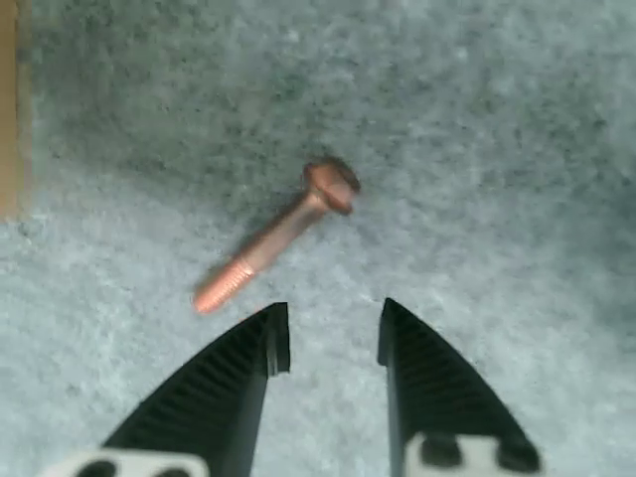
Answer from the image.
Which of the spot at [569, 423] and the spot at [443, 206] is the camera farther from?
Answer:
Between the spot at [569, 423] and the spot at [443, 206], the more distant from the lens is the spot at [569, 423].
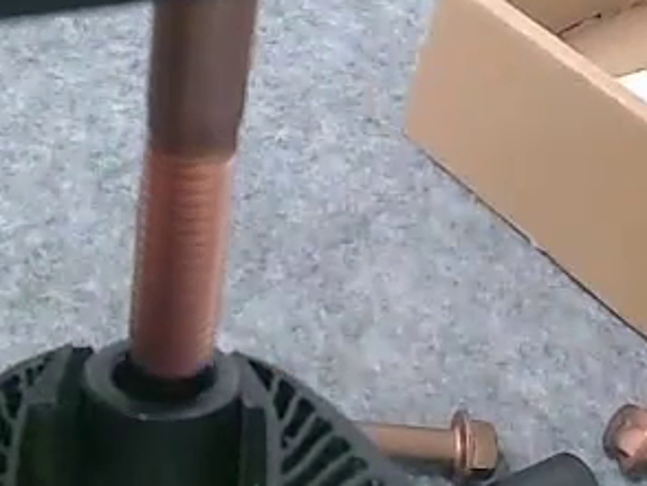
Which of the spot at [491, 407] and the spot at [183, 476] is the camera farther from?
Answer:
Between the spot at [491, 407] and the spot at [183, 476], the more distant from the lens is the spot at [491, 407].
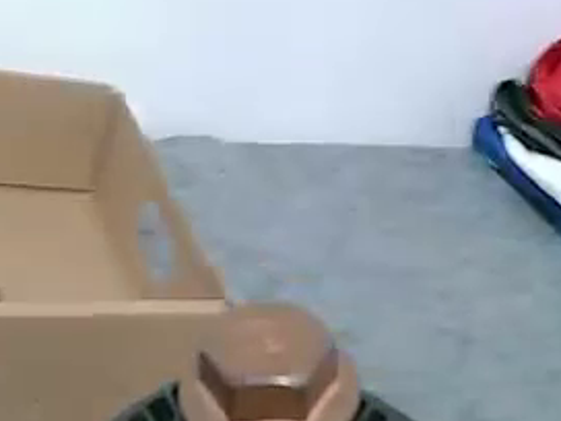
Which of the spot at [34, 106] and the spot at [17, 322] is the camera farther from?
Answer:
Between the spot at [34, 106] and the spot at [17, 322], the more distant from the lens is the spot at [34, 106].
